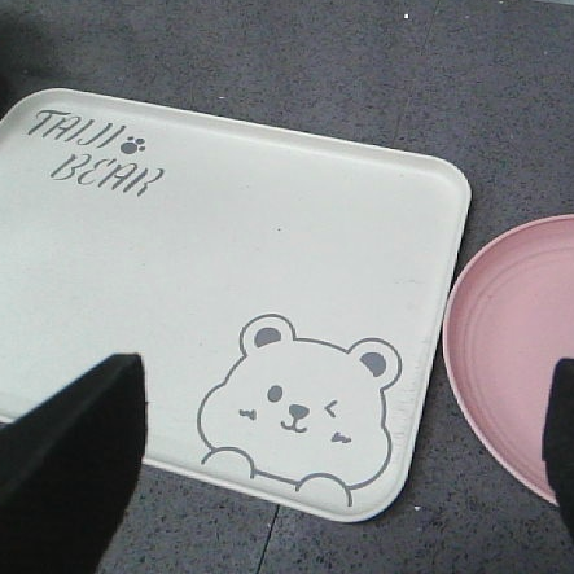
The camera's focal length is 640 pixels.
How far ahead, along the approach direction, is the tray seen at x=270, y=263 from the gripper fingers? (Unit: m) Answer in JSON.
=> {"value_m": 0.308}
Align with the tray seen at x=270, y=263: left or right? Answer in JSON.
=> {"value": "left"}
